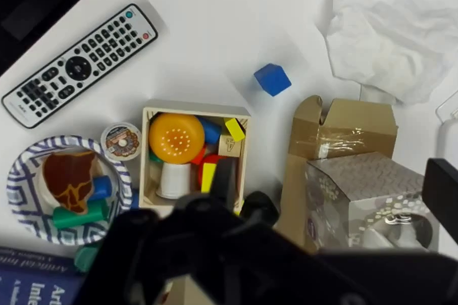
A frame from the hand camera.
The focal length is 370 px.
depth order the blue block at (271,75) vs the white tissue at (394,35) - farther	The white tissue
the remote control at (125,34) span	0.203 m
